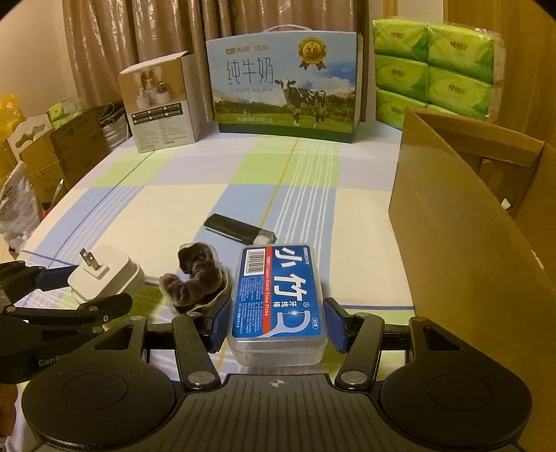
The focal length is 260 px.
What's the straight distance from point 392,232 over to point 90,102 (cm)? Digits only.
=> 196.7
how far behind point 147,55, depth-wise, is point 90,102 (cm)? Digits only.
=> 23.1
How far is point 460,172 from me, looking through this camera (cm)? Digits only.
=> 11.6
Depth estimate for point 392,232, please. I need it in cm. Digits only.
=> 26.2
